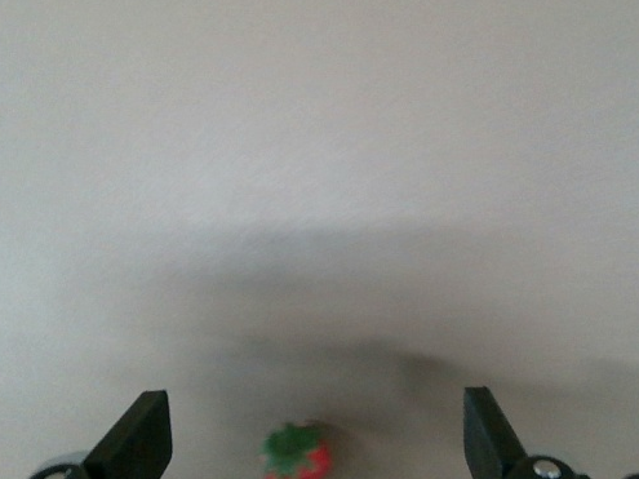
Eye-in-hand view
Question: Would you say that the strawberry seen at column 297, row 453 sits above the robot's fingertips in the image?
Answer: no

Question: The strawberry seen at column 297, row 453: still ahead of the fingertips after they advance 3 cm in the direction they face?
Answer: yes

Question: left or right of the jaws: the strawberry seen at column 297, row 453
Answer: left

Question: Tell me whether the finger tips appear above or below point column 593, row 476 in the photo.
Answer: above

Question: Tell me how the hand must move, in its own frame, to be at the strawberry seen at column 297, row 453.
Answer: 1.3 cm to the left, 6.0 cm down, 6.2 cm forward

